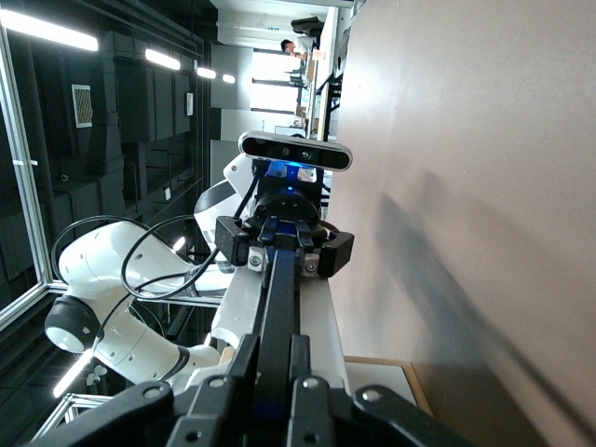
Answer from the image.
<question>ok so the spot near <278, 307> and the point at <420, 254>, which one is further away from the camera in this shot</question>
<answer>The point at <420, 254>.</answer>
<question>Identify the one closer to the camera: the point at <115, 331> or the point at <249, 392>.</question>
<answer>The point at <249, 392>.</answer>
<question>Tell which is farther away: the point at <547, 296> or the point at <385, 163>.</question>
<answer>The point at <385, 163>.</answer>
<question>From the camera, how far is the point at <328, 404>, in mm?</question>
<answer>About 107 millimeters.</answer>
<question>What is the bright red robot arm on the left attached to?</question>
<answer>The robot arm on the left is white with dark parts, not bright red, and what it is attached to isn't clear.</answer>
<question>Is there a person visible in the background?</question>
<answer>Yes, there is.</answer>
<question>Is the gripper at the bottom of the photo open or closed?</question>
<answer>It's hard to tell from this view whether the gripper is open or closed.</answer>
